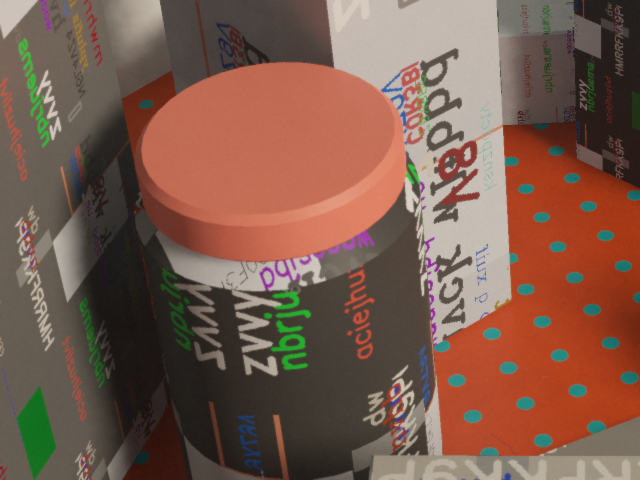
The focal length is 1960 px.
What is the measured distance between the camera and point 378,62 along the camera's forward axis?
534 millimetres

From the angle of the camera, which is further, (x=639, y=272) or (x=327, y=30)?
(x=639, y=272)

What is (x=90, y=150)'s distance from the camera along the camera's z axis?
52.4 centimetres

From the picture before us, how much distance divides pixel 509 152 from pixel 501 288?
8.2 cm

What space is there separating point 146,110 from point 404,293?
244 millimetres

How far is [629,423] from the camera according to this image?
57.4cm

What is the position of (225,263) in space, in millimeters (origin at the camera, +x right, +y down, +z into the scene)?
(-23, 6, 484)

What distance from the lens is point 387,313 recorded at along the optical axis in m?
0.501

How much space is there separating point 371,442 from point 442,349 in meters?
0.092

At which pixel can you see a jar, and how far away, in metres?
[288,275], 0.482 metres

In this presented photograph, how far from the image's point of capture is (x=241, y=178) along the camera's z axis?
485mm

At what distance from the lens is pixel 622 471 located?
1.554ft

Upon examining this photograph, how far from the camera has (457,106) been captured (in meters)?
0.562

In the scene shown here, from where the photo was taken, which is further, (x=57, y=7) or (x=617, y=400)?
(x=617, y=400)

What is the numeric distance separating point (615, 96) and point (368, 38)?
5.63 inches

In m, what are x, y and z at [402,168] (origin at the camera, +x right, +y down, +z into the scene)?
(0.021, -0.018, 0.495)

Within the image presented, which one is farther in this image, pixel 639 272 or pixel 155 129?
pixel 639 272

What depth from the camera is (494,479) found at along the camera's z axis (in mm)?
476
